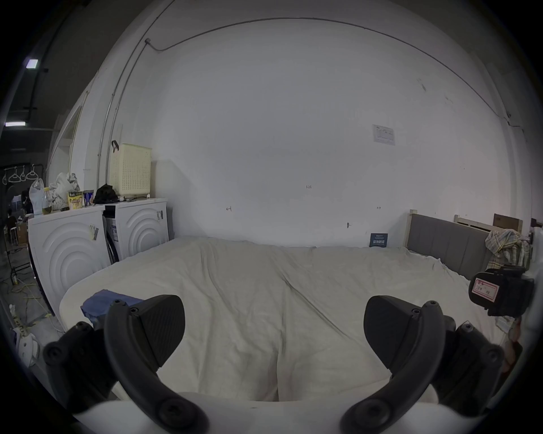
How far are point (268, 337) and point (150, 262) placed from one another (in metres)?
0.773

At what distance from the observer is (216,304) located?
0.498 m

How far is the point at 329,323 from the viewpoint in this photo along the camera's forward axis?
42.5 centimetres

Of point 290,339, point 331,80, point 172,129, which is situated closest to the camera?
point 290,339

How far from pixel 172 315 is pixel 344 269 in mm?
877

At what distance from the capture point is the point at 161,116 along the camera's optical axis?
127.6 centimetres

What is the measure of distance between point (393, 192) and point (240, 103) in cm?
152.7

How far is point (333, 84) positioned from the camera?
103.4 centimetres

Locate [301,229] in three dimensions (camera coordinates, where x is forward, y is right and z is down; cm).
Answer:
(125.4, 23.3, 9.8)

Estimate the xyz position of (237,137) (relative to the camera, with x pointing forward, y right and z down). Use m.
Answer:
(1.221, -0.285, -0.671)

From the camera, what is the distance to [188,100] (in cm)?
121.3

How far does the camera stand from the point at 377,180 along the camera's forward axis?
1117 millimetres

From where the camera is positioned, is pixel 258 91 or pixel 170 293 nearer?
pixel 170 293

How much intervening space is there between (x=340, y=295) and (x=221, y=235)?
1.077 meters

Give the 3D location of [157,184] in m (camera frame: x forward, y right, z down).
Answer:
(1.393, -1.189, -0.347)

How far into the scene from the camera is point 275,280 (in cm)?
68.7

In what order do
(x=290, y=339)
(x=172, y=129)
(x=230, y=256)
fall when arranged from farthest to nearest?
(x=172, y=129) → (x=230, y=256) → (x=290, y=339)

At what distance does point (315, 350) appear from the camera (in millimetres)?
326

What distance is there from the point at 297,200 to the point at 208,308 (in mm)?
980

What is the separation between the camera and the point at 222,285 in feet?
2.029

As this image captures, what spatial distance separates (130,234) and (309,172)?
1412mm

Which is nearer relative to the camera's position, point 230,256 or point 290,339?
point 290,339

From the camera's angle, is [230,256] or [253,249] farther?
[253,249]
